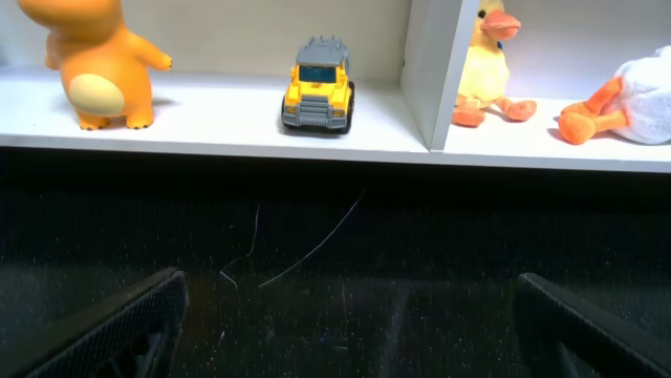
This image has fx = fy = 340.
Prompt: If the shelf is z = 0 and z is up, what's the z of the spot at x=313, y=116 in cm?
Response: About 1.8 centimetres.

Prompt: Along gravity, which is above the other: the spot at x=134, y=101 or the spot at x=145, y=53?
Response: The spot at x=145, y=53.

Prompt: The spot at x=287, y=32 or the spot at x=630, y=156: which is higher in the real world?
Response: The spot at x=287, y=32.

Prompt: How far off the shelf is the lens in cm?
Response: About 13.8 centimetres.

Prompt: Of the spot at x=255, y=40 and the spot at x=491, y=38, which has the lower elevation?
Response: The spot at x=255, y=40.

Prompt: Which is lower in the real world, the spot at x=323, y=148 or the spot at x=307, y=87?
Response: The spot at x=323, y=148.

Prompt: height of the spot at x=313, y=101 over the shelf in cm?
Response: About 3.0 centimetres.

